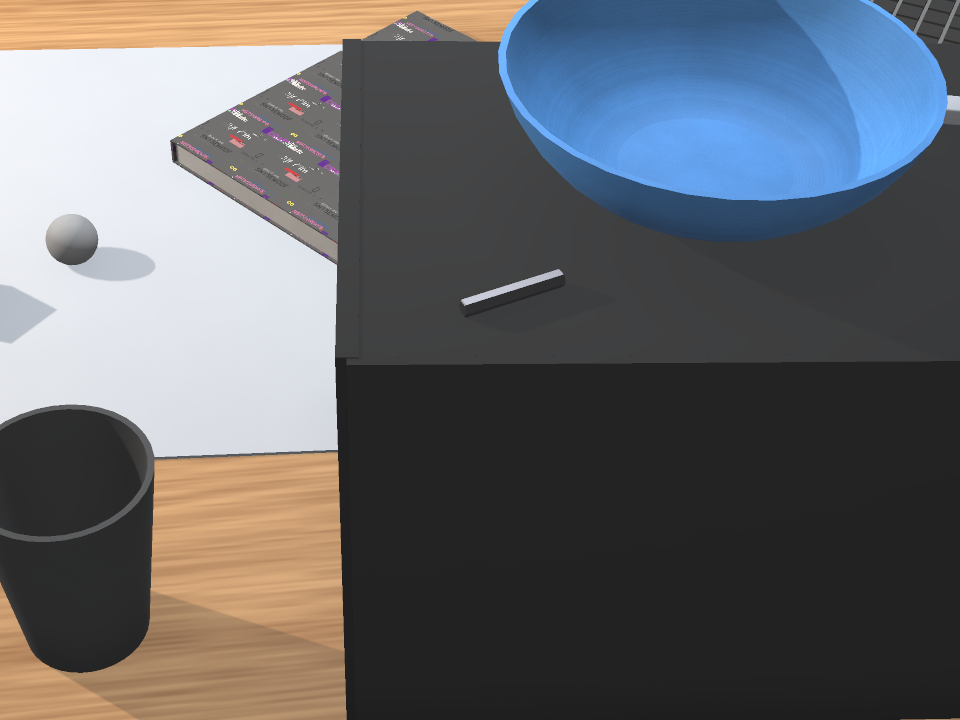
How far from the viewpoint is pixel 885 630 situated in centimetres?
69.9

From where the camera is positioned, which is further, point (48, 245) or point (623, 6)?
point (48, 245)

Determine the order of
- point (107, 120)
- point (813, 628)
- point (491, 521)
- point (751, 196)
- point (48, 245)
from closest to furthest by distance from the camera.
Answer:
point (751, 196) < point (491, 521) < point (813, 628) < point (48, 245) < point (107, 120)

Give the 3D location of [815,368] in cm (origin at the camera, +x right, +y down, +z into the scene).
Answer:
(12.1, 0.3, 59.4)

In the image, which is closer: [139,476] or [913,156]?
[913,156]

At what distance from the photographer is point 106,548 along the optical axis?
0.689 meters

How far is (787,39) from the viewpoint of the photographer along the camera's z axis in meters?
0.702

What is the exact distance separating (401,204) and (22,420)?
0.204 meters

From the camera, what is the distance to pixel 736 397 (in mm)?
602

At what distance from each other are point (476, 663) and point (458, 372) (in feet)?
0.554

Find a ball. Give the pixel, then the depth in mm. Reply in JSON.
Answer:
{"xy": [71, 239], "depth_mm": 941}

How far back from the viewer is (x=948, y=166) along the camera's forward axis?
2.250 feet

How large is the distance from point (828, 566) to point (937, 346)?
11.5 centimetres

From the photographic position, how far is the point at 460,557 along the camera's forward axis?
2.147 feet

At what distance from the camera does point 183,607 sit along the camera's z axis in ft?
2.556

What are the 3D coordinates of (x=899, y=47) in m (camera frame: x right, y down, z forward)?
(0.170, -0.126, 0.666)

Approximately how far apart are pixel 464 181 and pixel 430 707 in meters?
0.231

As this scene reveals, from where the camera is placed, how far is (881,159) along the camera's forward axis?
64.8cm
